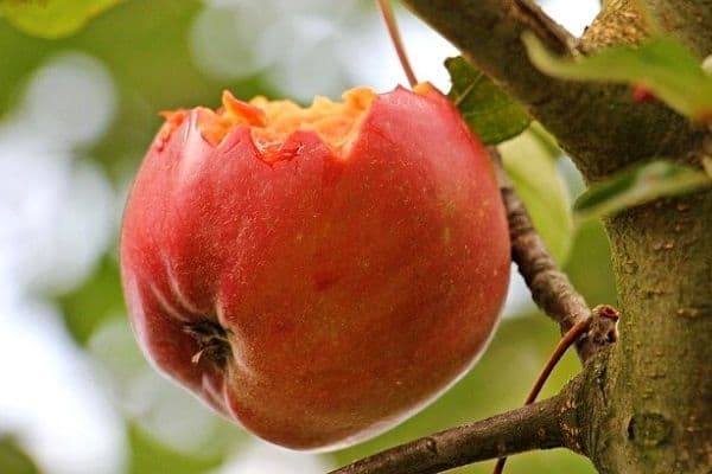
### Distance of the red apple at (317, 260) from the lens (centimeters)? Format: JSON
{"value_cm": 32.6}

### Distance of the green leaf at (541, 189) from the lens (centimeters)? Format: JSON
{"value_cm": 45.3}

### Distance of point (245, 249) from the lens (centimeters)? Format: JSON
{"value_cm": 32.9}

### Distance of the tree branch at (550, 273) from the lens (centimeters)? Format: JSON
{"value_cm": 37.8}

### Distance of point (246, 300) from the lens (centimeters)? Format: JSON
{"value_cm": 33.0}

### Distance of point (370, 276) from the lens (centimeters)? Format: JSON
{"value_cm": 32.9}

